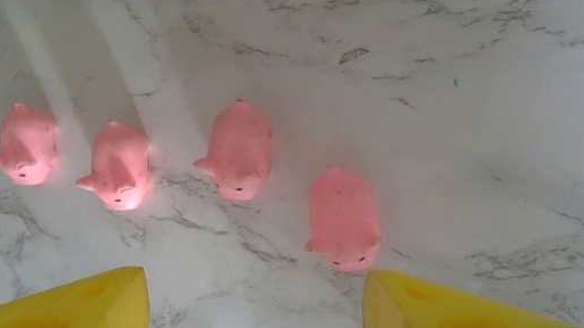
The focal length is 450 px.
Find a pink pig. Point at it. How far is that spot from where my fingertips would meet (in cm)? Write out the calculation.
Where the fingertips would meet: at (255, 291), depth ≈ 9.3 cm
Pink pig: at (342, 208), depth ≈ 19.4 cm
Forward = object depth − fingertip depth = 19.4 − 9.3 = 10.1 cm
Right of the fingertips ≈ 3.8 cm
Down from the fingertips ≈ 0.3 cm
Total distance = √(forward² + right² + down²) = √(10.1² + 3.8² + 0.3²) = 10.8 cm
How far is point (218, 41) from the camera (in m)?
0.244
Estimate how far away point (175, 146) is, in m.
0.250
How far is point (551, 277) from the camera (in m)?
0.187
